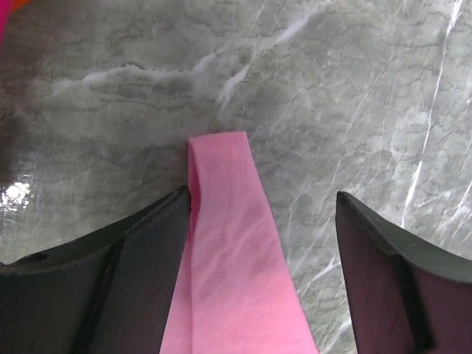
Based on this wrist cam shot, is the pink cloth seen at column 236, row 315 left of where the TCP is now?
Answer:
Yes
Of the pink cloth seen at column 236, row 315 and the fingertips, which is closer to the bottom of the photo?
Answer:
The pink cloth seen at column 236, row 315
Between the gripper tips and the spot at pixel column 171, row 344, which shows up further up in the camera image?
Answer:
The gripper tips
